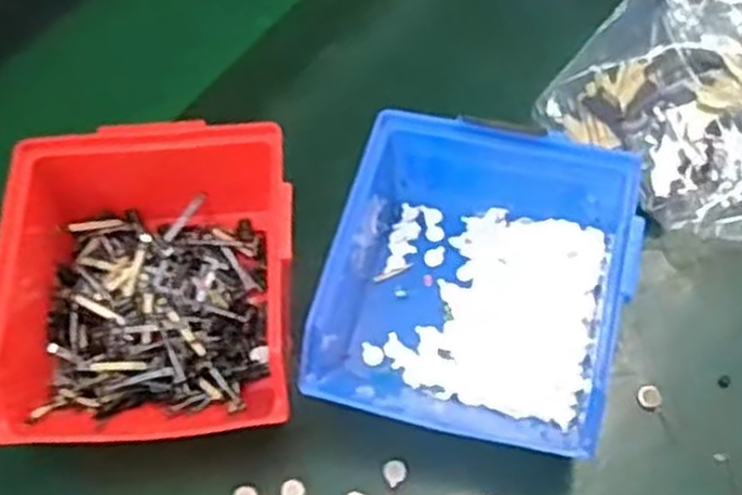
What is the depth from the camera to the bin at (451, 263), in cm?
38.1
